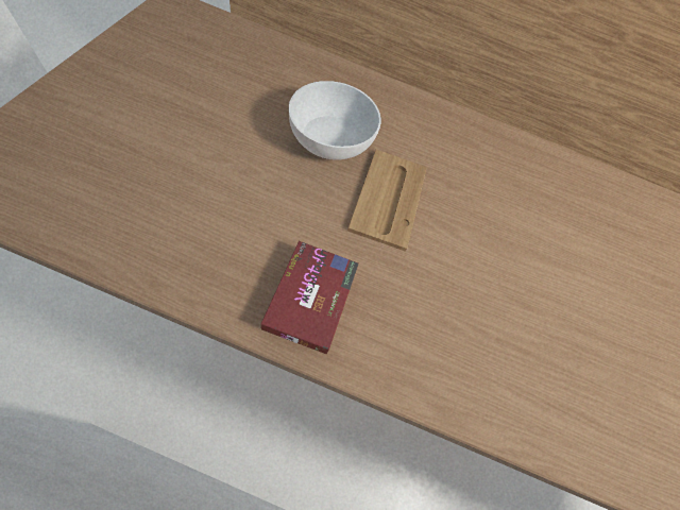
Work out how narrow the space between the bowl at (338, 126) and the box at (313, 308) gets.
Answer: About 5.6in.
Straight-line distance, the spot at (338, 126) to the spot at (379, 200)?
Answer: About 6.0in.
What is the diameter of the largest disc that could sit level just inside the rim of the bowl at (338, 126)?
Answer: About 5.2in.
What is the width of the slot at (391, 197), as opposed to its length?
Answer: About 0.9in.
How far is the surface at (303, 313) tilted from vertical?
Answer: About 90°.
